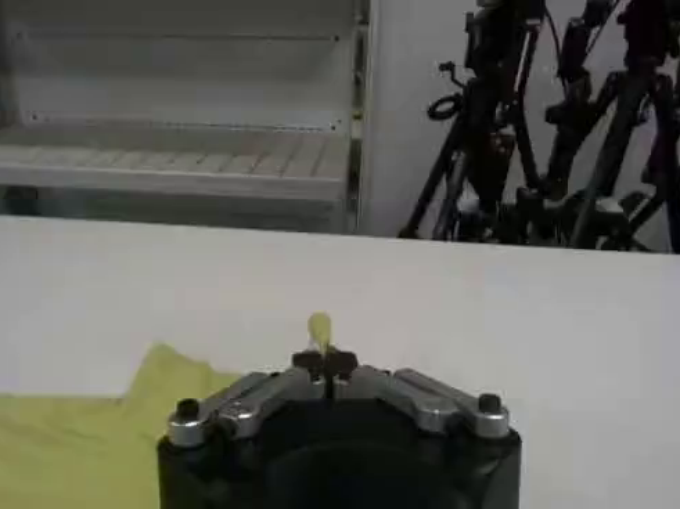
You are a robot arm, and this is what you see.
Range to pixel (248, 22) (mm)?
About 1039 millimetres from the camera.

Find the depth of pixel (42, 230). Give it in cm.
Estimated at 44 centimetres.

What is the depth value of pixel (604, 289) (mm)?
384 millimetres or so.

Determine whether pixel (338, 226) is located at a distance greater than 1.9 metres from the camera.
no

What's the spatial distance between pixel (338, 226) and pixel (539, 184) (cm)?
My estimate is 49 centimetres.

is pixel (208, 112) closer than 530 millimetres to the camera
no

